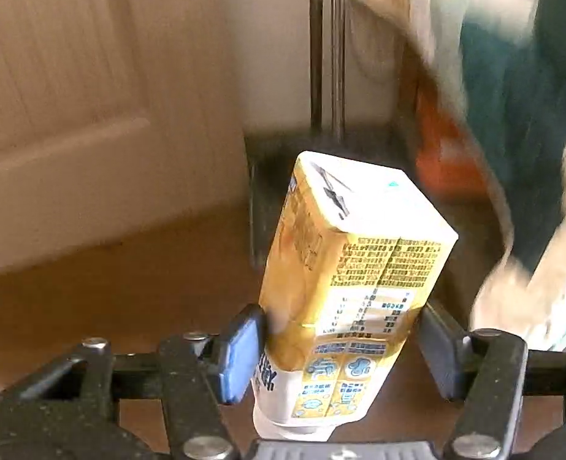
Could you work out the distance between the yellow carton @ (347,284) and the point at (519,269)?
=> Close to 21.4 cm.
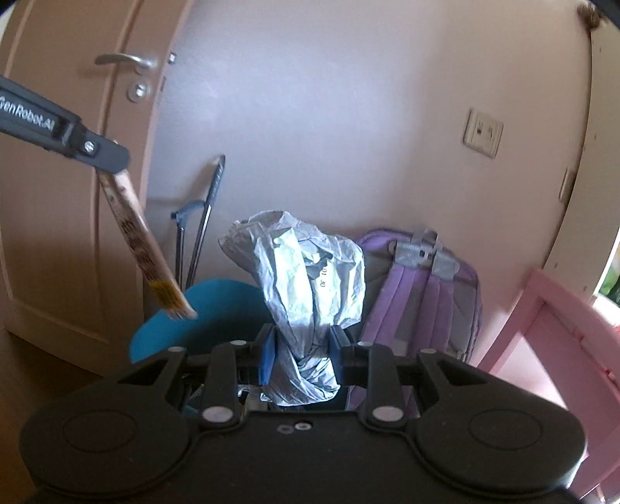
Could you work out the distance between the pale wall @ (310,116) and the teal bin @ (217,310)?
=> Close to 41.5 cm.
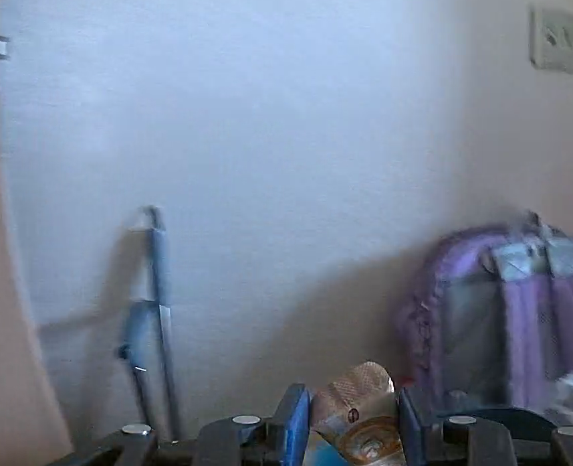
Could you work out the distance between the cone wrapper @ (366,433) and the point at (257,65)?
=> Close to 49.0 cm.
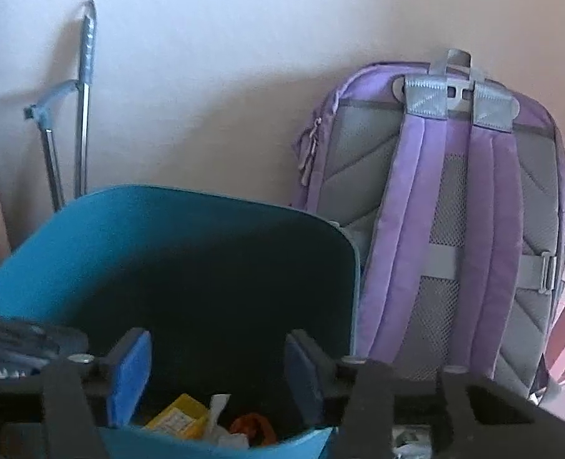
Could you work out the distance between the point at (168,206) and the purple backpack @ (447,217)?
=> Close to 28.8 cm.
